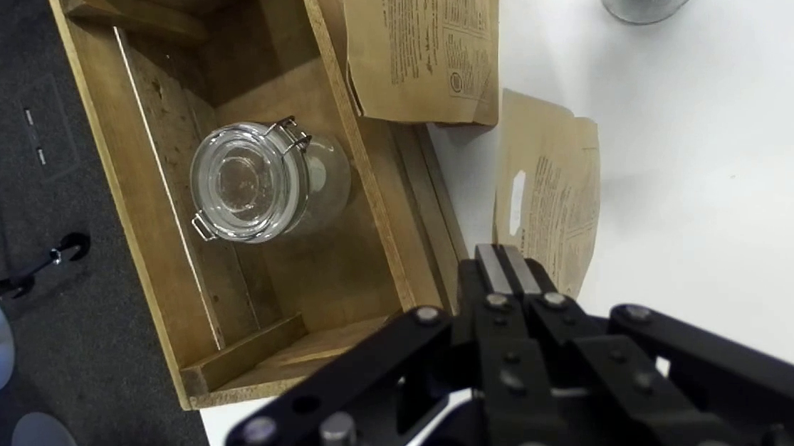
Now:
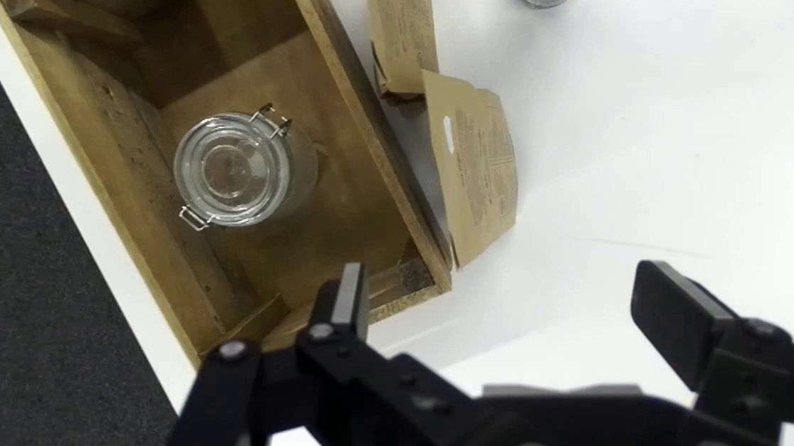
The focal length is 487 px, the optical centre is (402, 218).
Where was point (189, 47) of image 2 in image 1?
[248, 48]
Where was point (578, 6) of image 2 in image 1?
[689, 25]
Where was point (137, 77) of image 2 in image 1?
[199, 74]
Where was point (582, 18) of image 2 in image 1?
[693, 41]
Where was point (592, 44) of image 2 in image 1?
[702, 76]
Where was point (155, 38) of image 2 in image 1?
[219, 37]
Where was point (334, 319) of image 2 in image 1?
on the gripper
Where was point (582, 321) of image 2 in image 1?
hidden
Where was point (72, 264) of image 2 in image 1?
hidden
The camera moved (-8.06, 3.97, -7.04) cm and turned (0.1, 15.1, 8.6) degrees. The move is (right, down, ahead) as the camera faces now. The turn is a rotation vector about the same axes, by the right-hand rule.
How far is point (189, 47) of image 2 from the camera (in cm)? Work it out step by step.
Same point in image 1: (248, 48)
Lens distortion: small
Corrected for the turn = (248, 48) rotated by (-0.1, -15.1, -8.6) degrees = (62, 64)
Parallax in x = 62 - 189 = -127 px
Pixels from centre = 62 - 402 = -340 px
Depth = (focal length * move right - pixels from centre * move ahead) / parallax = (487 * (-8.06) - (-340) * (-7.04)) / (-127) = (-3925.22 - 2393.6) / (-127) = -6318.82 / (-127) = 49.8 cm
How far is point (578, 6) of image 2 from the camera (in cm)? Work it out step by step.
Same point in image 1: (689, 25)
Lens distortion: small
Corrected for the turn = (689, 25) rotated by (-0.1, -15.1, -8.6) degrees = (509, 18)
Parallax in x = 509 - 578 = -69 px
Pixels from centre = 509 - 402 = 107 px
Depth = (focal length * move right - pixels from centre * move ahead) / parallax = (487 * (-8.06) - 107 * (-7.04)) / (-69) = (-3925.22 - (-753.28)) / (-69) = -3171.94 / (-69) = 46.0 cm
